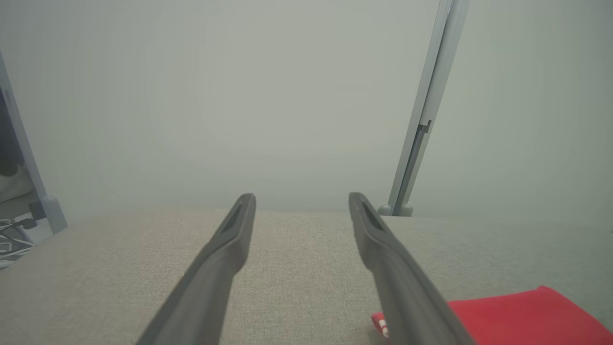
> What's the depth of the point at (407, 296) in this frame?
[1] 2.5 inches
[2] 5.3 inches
[1] 2.5 inches
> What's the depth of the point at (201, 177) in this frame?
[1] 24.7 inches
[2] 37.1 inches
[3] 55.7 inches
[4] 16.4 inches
[1] 24.7 inches
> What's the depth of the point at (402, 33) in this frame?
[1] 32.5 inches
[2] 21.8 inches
[2] 21.8 inches
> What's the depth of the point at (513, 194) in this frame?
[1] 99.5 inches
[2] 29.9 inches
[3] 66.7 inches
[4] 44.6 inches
[2] 29.9 inches
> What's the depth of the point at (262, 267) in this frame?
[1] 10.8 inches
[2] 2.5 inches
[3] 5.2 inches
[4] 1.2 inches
[1] 10.8 inches
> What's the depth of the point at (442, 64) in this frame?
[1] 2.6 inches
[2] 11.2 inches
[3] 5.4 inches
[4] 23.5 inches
[4] 23.5 inches
